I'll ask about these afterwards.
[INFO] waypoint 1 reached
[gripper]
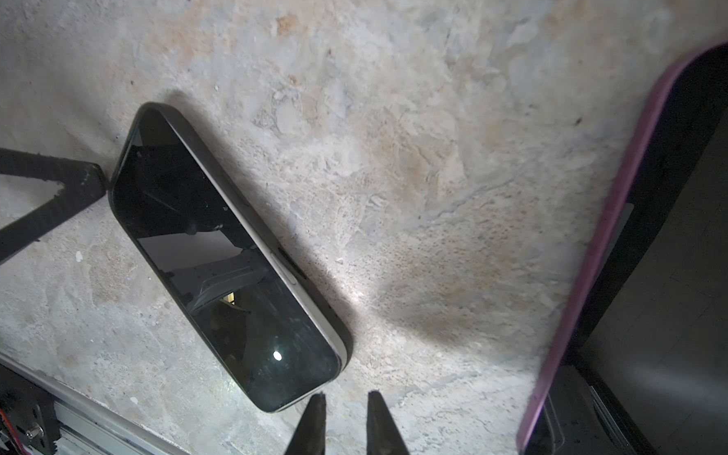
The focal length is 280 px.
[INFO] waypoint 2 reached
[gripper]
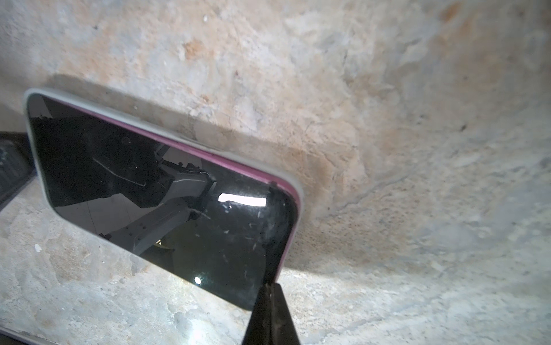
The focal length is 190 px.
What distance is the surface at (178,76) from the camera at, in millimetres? The z-distance from the camera to the surface at (178,76) is 88 millimetres.
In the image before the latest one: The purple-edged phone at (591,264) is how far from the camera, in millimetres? The purple-edged phone at (591,264) has a depth from the camera of 98 millimetres.
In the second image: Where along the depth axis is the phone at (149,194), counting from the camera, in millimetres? Seen from the camera, the phone at (149,194) lies at a depth of 99 millimetres.
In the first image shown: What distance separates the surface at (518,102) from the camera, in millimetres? Relative to the camera, the surface at (518,102) sits at a depth of 100 millimetres.
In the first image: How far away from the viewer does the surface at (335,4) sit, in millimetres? From the lens, the surface at (335,4) is about 108 millimetres away.
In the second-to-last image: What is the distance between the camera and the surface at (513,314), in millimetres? The distance between the lens and the surface at (513,314) is 111 millimetres.
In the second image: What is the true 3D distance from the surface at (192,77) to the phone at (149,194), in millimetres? The distance from the surface at (192,77) to the phone at (149,194) is 58 millimetres.
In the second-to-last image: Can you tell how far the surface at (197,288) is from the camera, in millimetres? The depth of the surface at (197,288) is 134 millimetres.
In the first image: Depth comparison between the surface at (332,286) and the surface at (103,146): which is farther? Of the surface at (332,286) and the surface at (103,146), the one with the larger depth is the surface at (103,146).
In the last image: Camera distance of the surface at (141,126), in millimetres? The z-distance from the camera to the surface at (141,126) is 95 millimetres.
